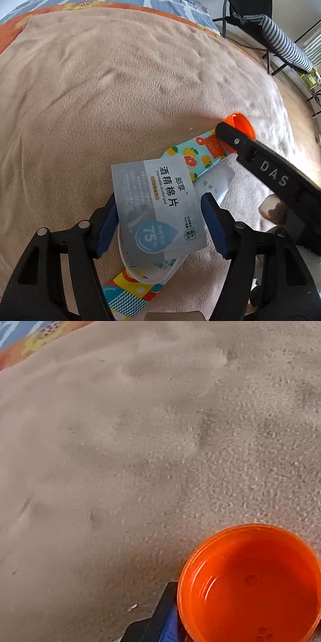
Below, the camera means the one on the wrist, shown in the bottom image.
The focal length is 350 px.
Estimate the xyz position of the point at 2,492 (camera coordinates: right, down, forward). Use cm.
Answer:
(-11.6, 0.7, 23.8)

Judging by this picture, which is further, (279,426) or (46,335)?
(46,335)

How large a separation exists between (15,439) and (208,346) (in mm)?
164

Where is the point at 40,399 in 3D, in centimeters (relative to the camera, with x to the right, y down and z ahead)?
(-10.3, -6.7, 27.9)

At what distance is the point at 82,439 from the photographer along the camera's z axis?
223 millimetres

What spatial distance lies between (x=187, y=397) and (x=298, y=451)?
0.079m

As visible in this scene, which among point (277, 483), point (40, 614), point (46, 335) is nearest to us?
point (277, 483)

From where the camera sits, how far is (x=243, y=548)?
0.112 meters

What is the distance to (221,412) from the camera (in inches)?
7.09

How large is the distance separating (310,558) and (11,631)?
6.40 inches

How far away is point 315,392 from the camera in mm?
160

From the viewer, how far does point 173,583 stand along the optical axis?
0.379 ft

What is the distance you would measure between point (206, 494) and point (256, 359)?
0.298ft

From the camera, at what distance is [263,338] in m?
0.200

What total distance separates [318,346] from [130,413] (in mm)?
119

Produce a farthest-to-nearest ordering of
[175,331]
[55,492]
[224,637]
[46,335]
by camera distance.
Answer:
1. [46,335]
2. [175,331]
3. [55,492]
4. [224,637]

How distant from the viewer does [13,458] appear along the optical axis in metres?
0.253

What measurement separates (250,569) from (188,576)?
0.069ft

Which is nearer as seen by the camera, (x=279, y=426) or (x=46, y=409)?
(x=279, y=426)

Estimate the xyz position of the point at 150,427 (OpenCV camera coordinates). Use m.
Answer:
(-0.006, -0.031, 0.199)

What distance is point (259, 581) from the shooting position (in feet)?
0.355

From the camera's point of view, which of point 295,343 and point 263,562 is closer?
point 263,562

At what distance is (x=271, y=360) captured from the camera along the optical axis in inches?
7.33
